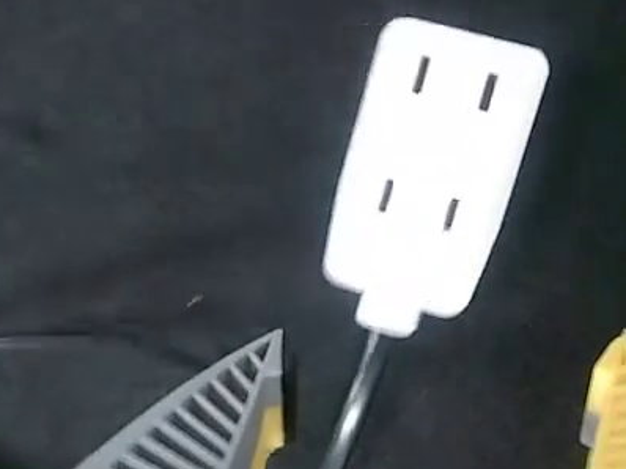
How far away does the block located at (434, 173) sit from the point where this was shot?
About 12.9 centimeters.
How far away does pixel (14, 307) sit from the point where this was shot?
About 17.2 centimeters.
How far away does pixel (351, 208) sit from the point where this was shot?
About 13.3 centimeters.
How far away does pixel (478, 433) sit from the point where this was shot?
About 15.4 centimeters.
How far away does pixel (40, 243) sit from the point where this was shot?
About 16.9 centimeters.
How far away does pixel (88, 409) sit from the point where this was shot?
About 17.1 centimeters.
